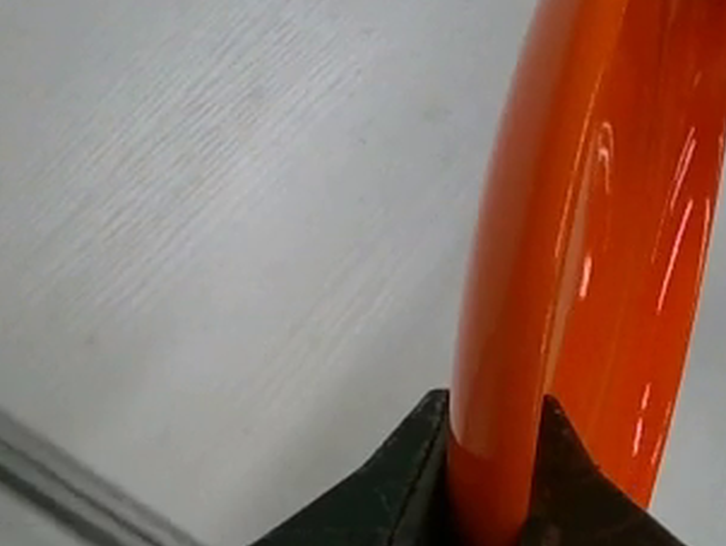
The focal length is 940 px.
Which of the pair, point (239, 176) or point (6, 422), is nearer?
point (6, 422)

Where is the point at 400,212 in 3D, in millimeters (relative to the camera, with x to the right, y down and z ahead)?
(17, -26, 408)

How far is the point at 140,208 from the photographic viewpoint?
15.10 inches

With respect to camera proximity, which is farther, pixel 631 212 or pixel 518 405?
pixel 631 212

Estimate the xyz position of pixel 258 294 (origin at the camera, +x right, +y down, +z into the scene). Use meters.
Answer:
(-0.040, 0.009, 0.389)

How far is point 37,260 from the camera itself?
1.221 feet

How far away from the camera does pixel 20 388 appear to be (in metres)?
0.364

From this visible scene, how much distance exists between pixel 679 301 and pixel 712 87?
0.049 metres

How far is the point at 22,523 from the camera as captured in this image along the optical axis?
35.6 cm

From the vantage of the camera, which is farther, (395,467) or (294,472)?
(294,472)

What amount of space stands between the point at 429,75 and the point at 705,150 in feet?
0.745

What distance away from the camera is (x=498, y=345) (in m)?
0.091

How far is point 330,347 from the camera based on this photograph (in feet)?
1.288

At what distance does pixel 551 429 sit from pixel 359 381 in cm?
27.7

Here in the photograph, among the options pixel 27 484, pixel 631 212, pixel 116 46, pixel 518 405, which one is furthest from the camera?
pixel 116 46

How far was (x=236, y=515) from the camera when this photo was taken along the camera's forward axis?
374 millimetres

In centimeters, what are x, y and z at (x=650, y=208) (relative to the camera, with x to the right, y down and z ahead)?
(6.2, -1.4, 19.9)

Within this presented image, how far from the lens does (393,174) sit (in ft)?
1.345

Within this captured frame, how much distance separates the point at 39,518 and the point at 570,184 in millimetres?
317

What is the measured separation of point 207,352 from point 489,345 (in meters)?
0.299

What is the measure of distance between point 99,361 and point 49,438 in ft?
0.107

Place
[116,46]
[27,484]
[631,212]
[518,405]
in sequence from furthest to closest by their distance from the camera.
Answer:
[116,46] > [27,484] > [631,212] > [518,405]

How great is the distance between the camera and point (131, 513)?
36.5 cm
